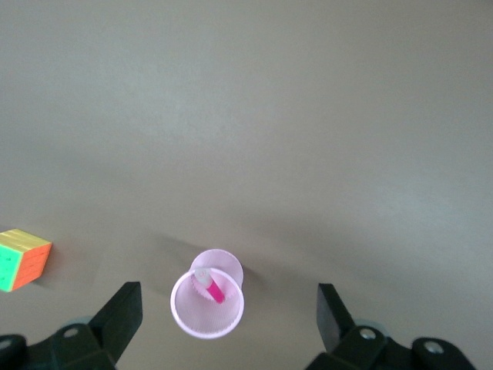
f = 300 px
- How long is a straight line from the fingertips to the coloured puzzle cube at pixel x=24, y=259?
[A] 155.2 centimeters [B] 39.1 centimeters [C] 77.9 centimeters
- [B]
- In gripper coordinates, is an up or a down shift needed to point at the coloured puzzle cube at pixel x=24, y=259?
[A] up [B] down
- [B]
